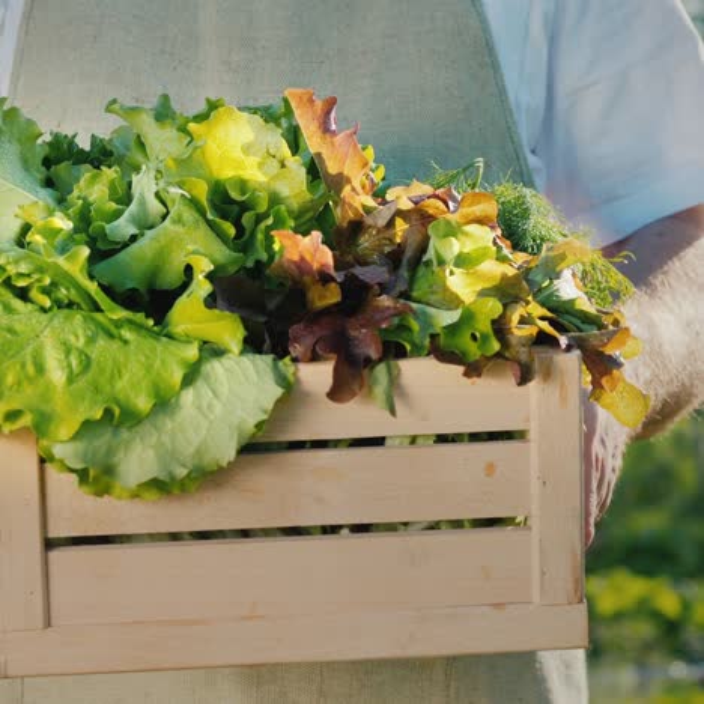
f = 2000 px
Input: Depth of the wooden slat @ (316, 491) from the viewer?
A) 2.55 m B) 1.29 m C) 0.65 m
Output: B
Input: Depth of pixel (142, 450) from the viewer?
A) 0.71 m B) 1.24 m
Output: B
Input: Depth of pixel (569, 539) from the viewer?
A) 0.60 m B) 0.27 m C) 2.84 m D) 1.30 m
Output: D
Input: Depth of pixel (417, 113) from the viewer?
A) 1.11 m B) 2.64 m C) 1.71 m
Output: C
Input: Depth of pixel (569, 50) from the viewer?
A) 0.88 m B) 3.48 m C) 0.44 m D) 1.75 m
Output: D
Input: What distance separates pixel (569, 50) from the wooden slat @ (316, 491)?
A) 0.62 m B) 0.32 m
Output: A
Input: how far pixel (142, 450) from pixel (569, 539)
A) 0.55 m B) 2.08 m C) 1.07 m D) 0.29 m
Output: D
